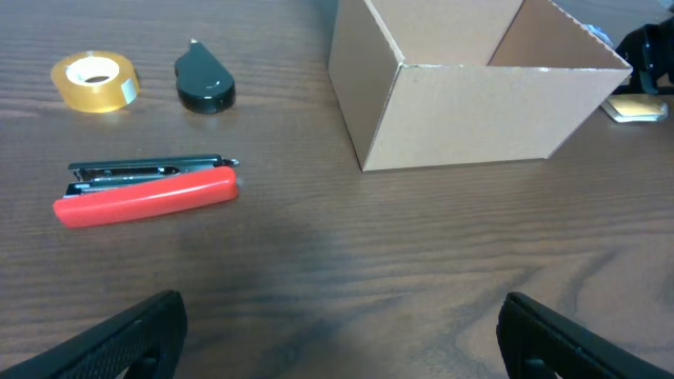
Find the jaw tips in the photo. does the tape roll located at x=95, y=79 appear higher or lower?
higher

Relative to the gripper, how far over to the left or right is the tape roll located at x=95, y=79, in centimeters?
19.4 centimeters left

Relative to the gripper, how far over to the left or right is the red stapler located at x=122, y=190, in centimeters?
13.2 centimeters left

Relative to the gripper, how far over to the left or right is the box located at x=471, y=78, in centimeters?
8.3 centimeters right

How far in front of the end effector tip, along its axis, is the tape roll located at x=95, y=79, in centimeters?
20.8 centimeters

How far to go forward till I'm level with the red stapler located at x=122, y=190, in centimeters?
11.4 centimeters

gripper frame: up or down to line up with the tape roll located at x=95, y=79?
up

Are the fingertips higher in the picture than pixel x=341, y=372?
yes

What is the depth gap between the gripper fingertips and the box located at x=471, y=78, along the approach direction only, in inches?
6.0 inches

